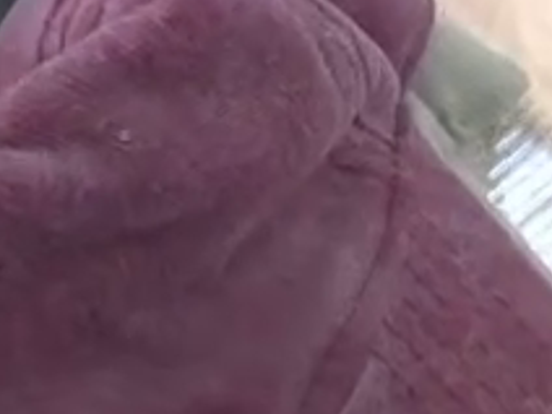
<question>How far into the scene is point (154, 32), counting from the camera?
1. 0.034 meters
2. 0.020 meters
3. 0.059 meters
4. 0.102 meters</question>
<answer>4</answer>
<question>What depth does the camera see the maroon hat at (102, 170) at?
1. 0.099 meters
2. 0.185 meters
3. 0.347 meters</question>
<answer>1</answer>
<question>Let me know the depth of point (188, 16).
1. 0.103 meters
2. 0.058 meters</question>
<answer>1</answer>
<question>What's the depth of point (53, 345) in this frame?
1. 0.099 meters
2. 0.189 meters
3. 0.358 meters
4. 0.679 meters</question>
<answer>1</answer>
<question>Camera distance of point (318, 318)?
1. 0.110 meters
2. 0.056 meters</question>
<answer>1</answer>
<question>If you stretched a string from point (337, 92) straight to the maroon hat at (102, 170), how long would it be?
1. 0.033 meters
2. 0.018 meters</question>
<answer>1</answer>
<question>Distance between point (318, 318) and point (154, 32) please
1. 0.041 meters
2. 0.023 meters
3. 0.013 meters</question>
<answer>1</answer>
